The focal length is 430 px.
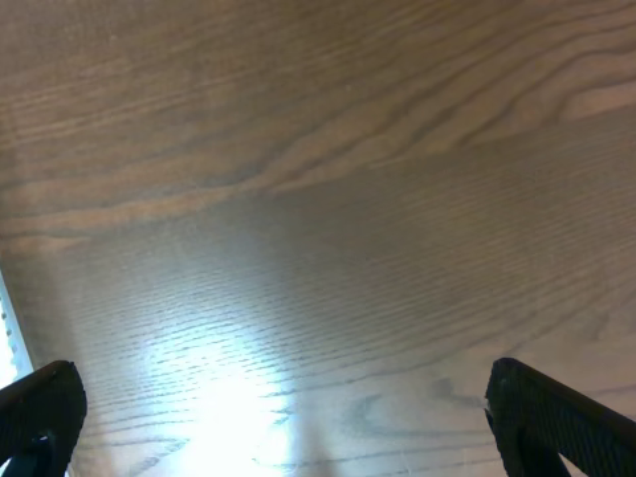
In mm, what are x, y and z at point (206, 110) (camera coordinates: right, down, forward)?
(-81, -93, 304)

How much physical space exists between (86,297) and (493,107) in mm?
338

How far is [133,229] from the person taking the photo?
1.028ft

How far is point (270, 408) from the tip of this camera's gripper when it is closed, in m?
0.28

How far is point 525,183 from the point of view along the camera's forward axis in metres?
0.34

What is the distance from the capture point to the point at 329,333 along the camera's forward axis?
344 mm

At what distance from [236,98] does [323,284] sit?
153 millimetres

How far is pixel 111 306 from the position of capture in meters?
0.32

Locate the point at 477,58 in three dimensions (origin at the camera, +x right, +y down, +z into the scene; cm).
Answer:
(11.4, -12.9, 31.9)

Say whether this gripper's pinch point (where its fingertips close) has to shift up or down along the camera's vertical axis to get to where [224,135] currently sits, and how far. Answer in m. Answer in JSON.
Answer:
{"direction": "up", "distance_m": 0.109}

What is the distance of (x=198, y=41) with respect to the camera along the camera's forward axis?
0.30 meters

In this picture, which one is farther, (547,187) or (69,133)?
(547,187)

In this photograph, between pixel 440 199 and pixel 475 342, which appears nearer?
pixel 440 199

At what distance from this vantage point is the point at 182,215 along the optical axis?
0.32 m

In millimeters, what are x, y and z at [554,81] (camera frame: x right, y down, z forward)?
(171, -114, 328)

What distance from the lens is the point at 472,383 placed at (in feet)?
1.19

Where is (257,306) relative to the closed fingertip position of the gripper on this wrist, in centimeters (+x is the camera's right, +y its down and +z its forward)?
(-3.8, 1.9, 23.9)

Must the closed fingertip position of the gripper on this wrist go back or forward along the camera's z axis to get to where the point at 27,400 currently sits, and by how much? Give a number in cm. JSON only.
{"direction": "back", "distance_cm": 2.3}

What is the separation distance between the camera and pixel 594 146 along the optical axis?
33.9 centimetres

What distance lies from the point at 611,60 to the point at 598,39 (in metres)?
0.02

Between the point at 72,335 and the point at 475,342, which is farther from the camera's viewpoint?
the point at 475,342

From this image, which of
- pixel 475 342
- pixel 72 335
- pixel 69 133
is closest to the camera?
pixel 69 133

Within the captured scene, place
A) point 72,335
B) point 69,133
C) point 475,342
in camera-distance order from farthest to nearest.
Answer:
1. point 475,342
2. point 72,335
3. point 69,133

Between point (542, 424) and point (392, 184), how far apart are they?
25.9cm

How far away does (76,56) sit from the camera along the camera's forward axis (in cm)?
28.8

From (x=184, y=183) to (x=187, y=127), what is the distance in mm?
40

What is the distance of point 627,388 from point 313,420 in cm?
26.1
